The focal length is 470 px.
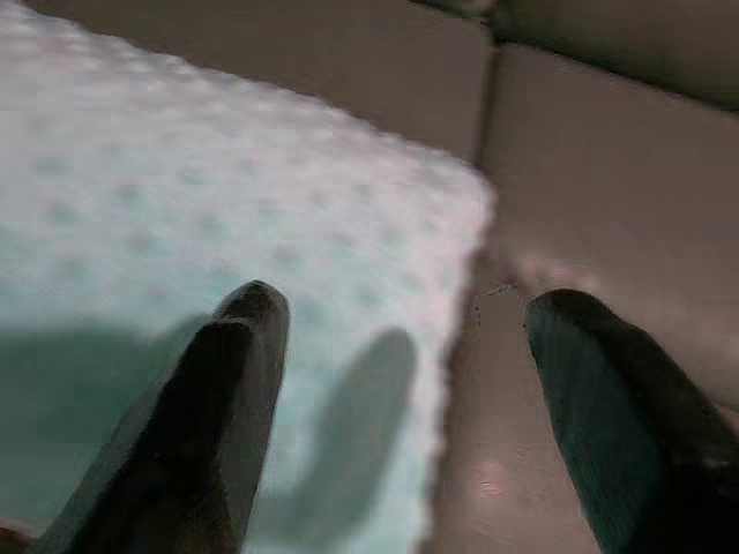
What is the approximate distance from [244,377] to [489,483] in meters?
0.239

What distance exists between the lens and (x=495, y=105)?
42.4 centimetres

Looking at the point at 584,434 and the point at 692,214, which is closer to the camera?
the point at 584,434

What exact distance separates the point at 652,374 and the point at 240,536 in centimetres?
6.7

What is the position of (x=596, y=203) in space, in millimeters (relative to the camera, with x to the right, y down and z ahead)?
(183, -55, 389)

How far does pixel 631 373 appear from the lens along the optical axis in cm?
7.0

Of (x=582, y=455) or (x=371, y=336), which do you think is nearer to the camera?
(x=582, y=455)

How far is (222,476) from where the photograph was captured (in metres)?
0.061

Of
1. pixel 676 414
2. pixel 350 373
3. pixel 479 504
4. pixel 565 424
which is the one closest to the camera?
pixel 676 414

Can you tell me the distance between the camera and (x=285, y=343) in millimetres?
105

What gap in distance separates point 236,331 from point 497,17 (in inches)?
20.61

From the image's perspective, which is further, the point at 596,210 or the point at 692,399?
the point at 596,210

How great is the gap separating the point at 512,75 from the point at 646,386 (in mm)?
441

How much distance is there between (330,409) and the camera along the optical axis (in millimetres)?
127

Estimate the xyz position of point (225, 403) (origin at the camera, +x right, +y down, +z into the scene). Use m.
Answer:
(-0.020, 0.018, 0.063)

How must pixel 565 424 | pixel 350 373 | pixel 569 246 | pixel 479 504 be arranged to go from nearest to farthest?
pixel 565 424, pixel 350 373, pixel 479 504, pixel 569 246

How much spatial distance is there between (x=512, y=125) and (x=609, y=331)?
1.223 ft

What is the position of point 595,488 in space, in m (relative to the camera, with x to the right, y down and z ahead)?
(0.036, 0.035, 0.076)

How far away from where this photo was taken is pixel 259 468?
7.7 cm

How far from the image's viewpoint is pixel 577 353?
0.272 feet

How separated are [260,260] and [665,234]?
1.210 ft

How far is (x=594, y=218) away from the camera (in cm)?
38.2

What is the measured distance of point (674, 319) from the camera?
0.362 meters
